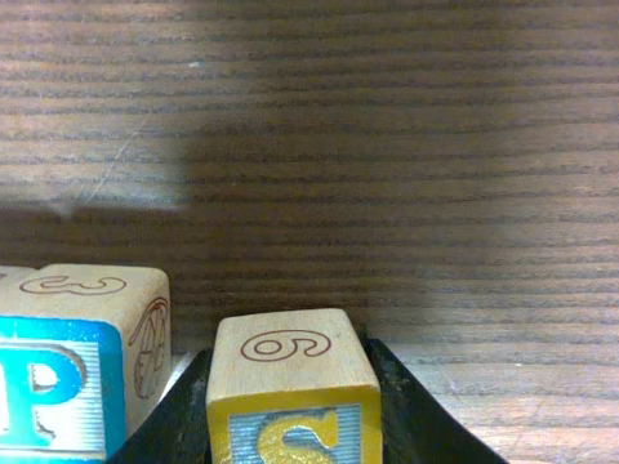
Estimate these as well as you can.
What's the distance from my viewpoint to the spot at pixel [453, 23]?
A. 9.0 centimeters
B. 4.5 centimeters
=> A
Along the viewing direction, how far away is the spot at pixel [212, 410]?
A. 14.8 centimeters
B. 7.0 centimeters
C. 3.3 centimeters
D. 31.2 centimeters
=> B
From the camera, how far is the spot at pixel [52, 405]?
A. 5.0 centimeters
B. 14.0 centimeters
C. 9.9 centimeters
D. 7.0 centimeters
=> D
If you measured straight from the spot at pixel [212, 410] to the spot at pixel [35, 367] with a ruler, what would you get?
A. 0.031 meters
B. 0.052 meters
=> A
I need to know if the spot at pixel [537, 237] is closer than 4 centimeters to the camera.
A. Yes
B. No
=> B
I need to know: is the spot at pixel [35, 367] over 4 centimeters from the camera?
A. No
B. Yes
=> B
